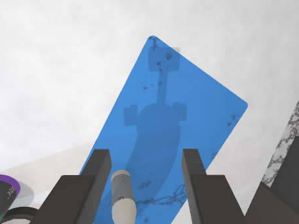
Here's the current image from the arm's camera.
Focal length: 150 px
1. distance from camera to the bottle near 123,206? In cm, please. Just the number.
27.1
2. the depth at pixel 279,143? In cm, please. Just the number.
149.0
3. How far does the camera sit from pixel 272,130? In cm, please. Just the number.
45.9
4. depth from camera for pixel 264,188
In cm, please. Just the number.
138.7
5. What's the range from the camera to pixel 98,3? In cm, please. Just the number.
26.0
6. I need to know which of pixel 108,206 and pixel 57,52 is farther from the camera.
pixel 108,206
